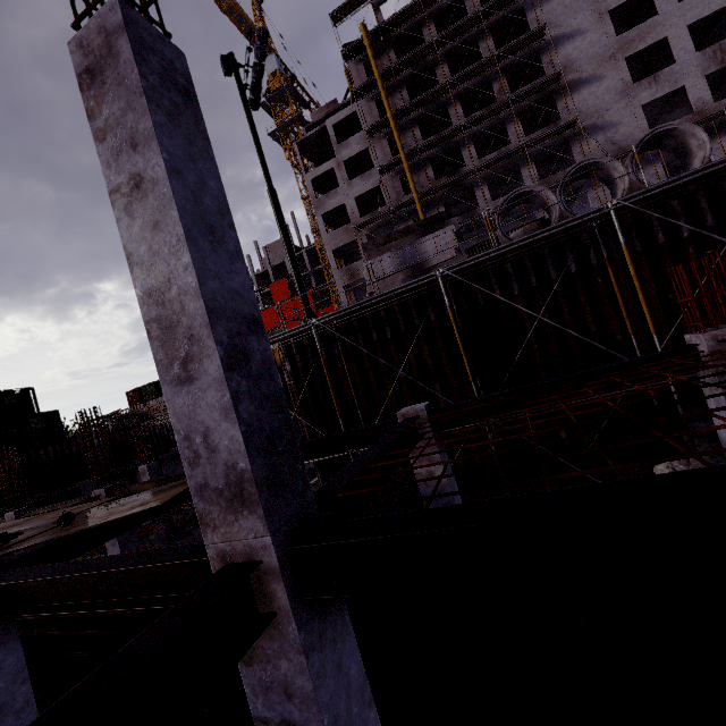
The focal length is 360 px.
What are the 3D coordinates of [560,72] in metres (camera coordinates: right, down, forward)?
(15.48, -22.76, 28.39)

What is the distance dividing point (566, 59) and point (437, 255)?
29.1m

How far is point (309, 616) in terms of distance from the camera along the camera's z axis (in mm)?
2529

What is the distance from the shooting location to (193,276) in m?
2.52

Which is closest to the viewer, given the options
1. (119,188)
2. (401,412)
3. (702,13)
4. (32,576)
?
(119,188)

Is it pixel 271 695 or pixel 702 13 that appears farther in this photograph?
pixel 702 13

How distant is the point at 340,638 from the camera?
277 cm

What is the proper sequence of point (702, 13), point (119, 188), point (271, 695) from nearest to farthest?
point (271, 695) → point (119, 188) → point (702, 13)

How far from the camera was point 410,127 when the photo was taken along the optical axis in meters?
34.6

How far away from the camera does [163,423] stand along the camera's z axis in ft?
130

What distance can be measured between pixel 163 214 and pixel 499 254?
9184 millimetres

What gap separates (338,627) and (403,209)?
3665 centimetres

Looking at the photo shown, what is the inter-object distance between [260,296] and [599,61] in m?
58.0

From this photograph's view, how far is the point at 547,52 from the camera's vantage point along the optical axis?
30.1 meters

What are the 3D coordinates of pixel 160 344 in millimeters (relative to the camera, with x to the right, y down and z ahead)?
(-1494, -138, 2678)

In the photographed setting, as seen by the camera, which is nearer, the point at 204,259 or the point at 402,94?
the point at 204,259

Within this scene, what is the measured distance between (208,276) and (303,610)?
2.44 meters

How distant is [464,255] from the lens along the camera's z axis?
46.6 ft

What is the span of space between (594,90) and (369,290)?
2940 cm

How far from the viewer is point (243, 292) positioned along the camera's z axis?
2.93m

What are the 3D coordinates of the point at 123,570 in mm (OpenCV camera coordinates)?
(-2107, 1818, 3188)

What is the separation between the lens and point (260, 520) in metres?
2.45
